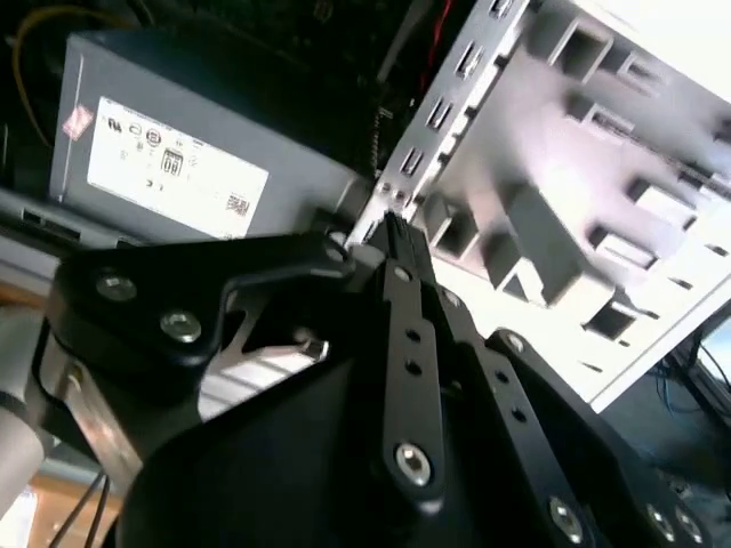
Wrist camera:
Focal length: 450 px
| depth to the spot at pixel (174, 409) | 7.4 centimeters |
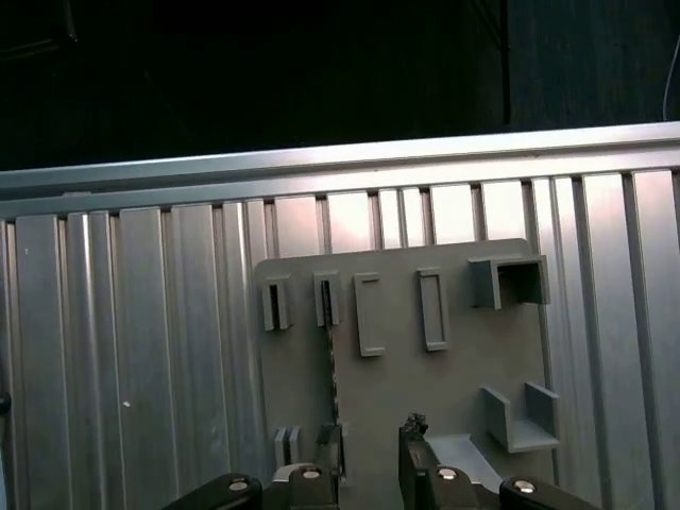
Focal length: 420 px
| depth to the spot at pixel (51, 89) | 114.1 centimeters |
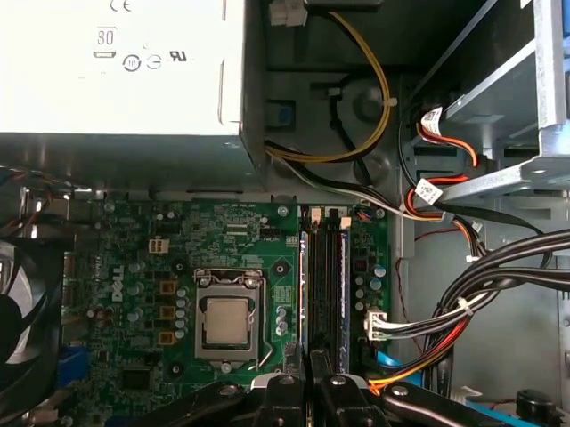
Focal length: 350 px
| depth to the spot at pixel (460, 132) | 23.2 centimeters |
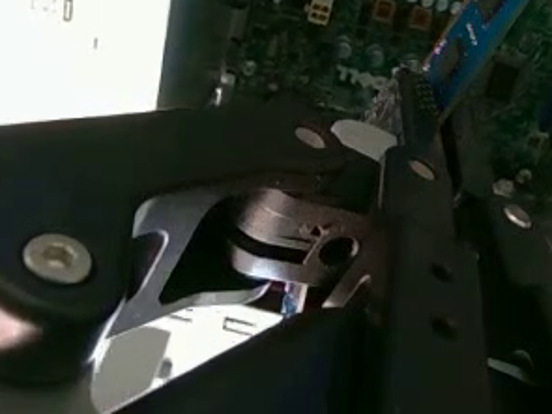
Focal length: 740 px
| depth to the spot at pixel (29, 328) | 7.3 centimeters |
